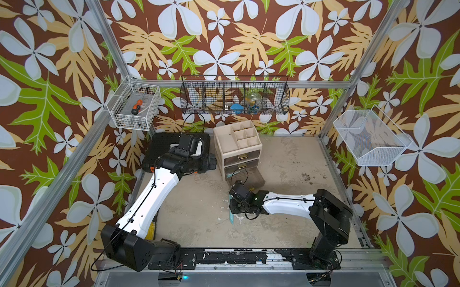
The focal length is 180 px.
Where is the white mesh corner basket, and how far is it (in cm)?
(373, 138), 82.4 cm
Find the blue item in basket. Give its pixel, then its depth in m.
(237, 107), 0.969 m
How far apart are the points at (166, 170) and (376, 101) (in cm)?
95.8
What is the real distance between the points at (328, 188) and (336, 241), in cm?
56.9
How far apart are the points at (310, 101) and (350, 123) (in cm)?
25.2
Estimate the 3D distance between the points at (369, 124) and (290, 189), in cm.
49.8
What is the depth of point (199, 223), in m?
0.868
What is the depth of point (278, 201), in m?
0.578
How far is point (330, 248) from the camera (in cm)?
56.0
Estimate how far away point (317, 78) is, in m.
0.949
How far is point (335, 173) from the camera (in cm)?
108.9
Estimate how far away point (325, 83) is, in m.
0.964
